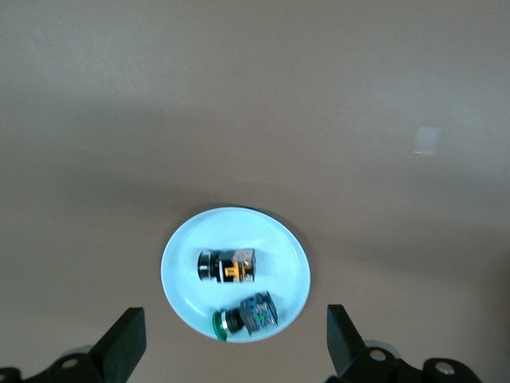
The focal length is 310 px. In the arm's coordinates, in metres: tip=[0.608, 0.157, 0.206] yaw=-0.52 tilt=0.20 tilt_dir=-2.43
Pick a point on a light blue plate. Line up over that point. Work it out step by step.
Light blue plate: pixel (224, 227)
Going straight down, the gripper lands at: (260, 197)
Error right in the picture ~ -0.046 m
Error up in the picture ~ -0.038 m
Picture right, in the arm's axes = (cos(yaw), sin(yaw)) = (cos(-0.52), sin(-0.52)) = (0.868, -0.497)
Picture up, in the arm's axes = (-sin(yaw), cos(yaw)) = (0.497, 0.868)
Move = error right * picture right + error up * picture up = -0.046 * (0.868, -0.497) + (-0.038) * (0.497, 0.868) = (-0.059, -0.010) m
Goal = tip + move = (0.608, 0.157) + (-0.059, -0.010) = (0.549, 0.147) m
Length of the move = sqrt((-0.059)**2 + (-0.010)**2) = 0.060 m
Lined up before the move (within 0.02 m)? 0.060 >= 0.02, so no
